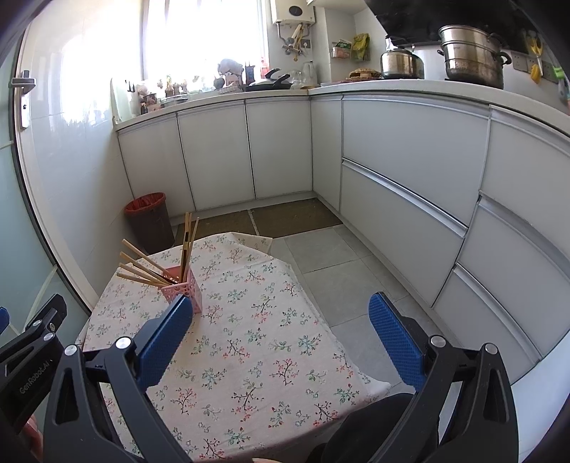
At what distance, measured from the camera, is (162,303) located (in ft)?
1.643

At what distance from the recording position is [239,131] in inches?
46.26

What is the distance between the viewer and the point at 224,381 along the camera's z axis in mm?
333

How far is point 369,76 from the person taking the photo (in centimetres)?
103.3

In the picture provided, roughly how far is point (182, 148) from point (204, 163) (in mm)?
165

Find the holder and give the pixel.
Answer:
(185, 290)

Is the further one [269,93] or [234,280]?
[269,93]

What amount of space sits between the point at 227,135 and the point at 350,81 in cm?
88.0

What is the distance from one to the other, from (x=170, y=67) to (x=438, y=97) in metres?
1.909

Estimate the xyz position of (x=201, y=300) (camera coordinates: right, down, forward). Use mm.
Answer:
(-197, 162, 502)

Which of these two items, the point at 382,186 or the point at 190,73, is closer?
the point at 382,186

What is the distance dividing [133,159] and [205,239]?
865 millimetres

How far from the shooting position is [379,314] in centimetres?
10.1

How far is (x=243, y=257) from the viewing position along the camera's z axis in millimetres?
645

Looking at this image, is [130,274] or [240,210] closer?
[130,274]

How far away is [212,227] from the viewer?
1.338 meters

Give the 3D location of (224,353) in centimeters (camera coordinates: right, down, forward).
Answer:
(-11.4, 23.7, 38.7)

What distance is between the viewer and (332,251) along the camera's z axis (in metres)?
1.064
